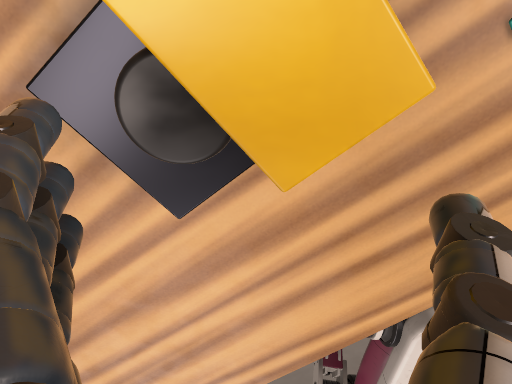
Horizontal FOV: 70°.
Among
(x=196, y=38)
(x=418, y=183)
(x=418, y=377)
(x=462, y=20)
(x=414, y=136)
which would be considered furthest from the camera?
(x=418, y=183)

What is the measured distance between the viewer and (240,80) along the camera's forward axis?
128 millimetres

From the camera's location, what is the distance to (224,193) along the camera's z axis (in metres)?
0.316

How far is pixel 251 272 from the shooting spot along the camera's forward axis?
36.5 centimetres

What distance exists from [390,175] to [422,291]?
0.494 feet

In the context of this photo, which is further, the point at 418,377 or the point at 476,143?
the point at 476,143

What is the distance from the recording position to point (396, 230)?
1.102ft

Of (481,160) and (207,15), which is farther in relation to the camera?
(481,160)

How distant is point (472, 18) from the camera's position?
0.242m

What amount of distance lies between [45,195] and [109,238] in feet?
0.813

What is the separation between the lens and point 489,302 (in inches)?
3.33

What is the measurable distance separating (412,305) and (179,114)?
33.7cm

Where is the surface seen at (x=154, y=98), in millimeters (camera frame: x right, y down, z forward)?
(-47, -44, 170)

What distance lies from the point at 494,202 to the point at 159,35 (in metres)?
0.319

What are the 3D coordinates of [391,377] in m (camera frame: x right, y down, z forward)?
(0.284, 0.388, 0.760)

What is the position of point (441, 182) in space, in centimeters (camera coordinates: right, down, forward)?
(15.8, -0.8, 30.9)

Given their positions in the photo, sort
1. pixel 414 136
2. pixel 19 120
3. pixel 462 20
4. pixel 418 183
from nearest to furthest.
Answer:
1. pixel 19 120
2. pixel 462 20
3. pixel 414 136
4. pixel 418 183

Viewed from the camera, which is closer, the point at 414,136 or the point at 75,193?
the point at 414,136

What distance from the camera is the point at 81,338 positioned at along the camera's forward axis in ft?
1.383

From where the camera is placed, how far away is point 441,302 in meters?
0.091

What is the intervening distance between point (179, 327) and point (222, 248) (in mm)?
129

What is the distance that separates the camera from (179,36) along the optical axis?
4.73 inches

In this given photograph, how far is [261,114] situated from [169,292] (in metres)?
0.295
